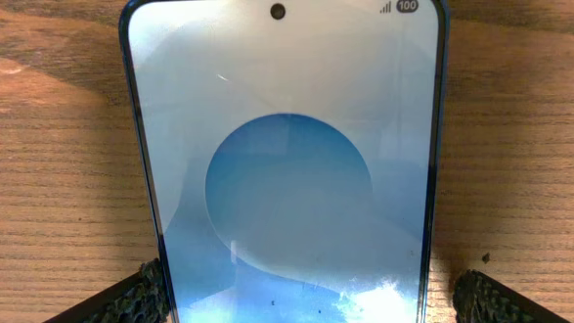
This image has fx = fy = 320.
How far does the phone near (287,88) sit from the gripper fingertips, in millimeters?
58 millimeters

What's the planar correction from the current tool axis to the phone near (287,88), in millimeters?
left 5 millimeters and up 58 millimeters

